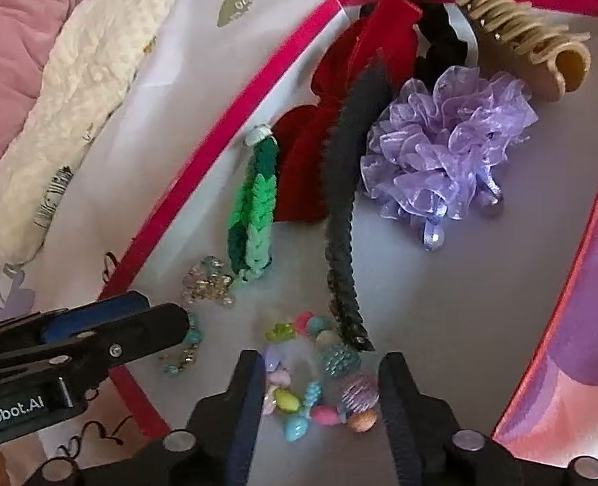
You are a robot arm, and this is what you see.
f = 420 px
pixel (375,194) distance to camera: 16.5 centimeters
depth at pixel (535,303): 12.5 centimeters
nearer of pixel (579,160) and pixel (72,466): Pixel (72,466)
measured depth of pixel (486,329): 13.2 centimeters
